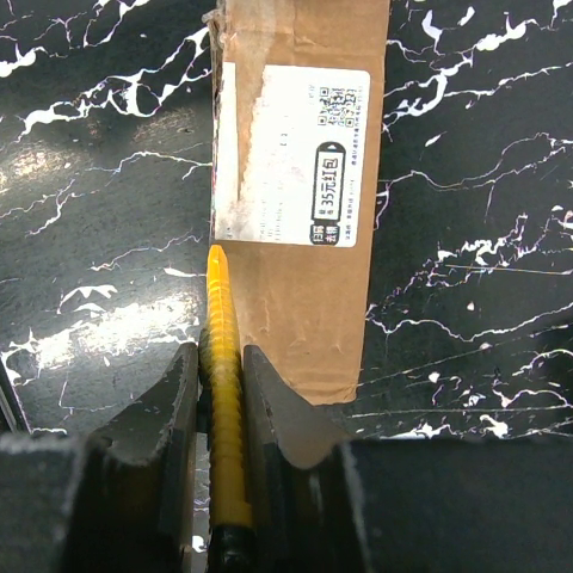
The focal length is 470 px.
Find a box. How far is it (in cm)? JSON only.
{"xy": [297, 62], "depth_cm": 19.8}
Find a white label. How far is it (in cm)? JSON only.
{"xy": [297, 196], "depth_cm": 20.5}
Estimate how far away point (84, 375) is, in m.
0.295
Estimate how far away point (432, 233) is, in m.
0.279
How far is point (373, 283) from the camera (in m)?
0.284
